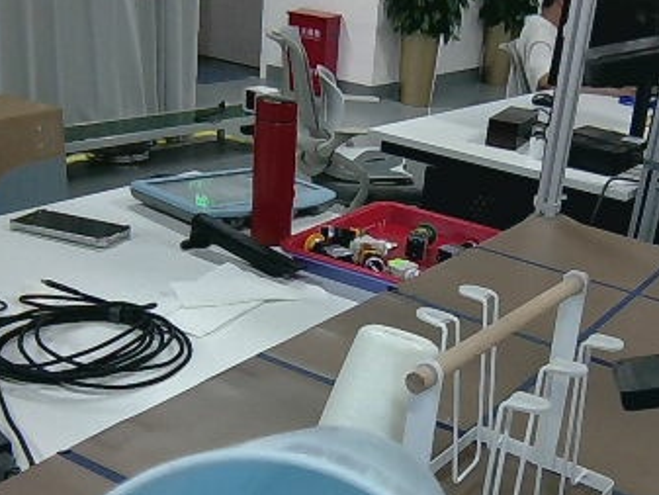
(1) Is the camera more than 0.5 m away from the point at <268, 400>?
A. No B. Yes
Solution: B.
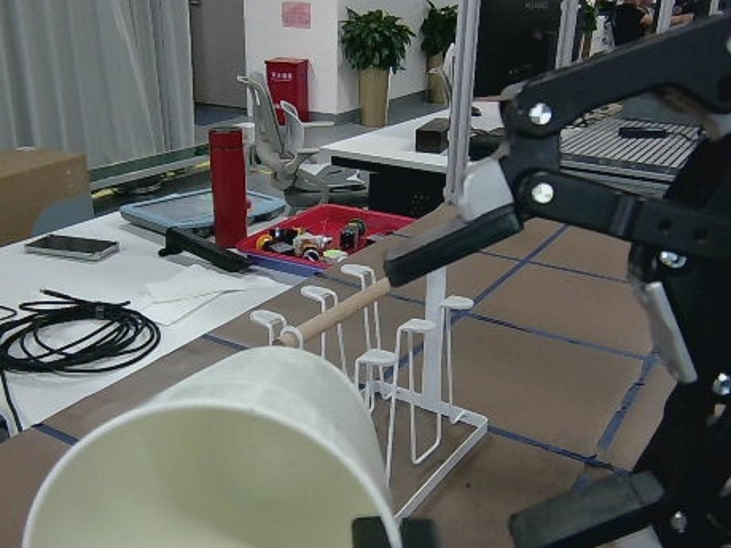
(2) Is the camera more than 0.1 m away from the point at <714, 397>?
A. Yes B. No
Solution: A.
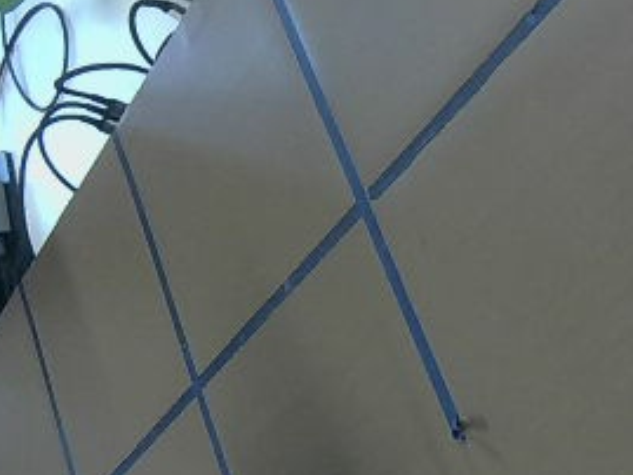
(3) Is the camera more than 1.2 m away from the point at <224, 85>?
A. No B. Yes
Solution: A.
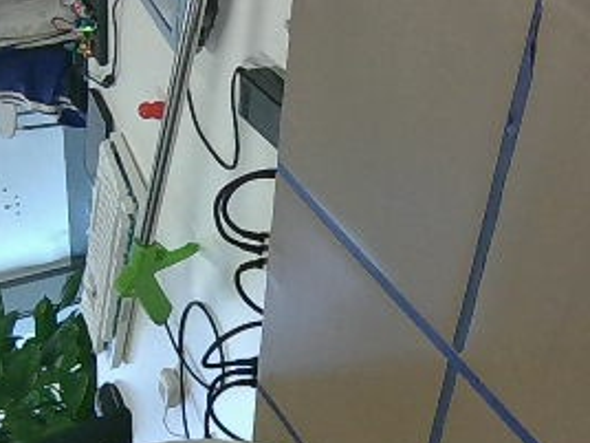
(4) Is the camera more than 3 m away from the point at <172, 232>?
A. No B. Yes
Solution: A.
